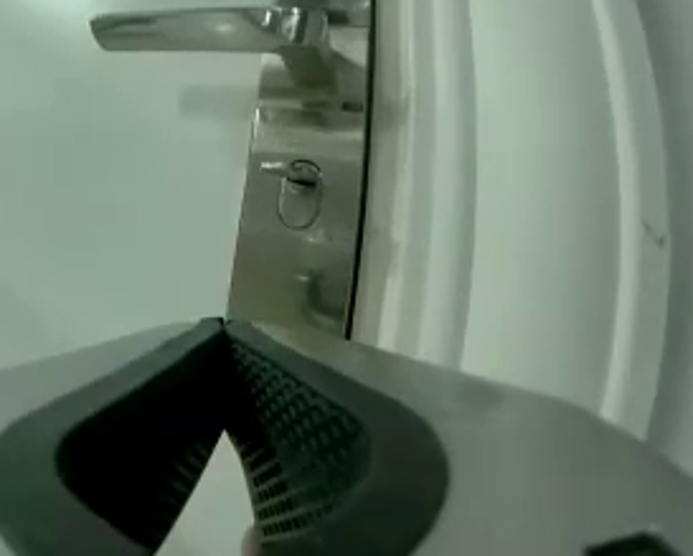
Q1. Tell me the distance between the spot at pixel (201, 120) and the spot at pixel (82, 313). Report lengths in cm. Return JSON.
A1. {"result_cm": 15.7}

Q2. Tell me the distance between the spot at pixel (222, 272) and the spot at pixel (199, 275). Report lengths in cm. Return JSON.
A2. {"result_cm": 1.5}

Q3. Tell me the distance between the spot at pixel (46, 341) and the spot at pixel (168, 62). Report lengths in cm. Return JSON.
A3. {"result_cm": 22.4}

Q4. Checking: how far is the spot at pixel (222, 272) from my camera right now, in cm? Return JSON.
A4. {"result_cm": 22.1}

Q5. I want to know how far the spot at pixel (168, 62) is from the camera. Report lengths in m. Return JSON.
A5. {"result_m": 0.213}

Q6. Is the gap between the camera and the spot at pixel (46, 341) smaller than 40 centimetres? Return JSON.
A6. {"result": true}

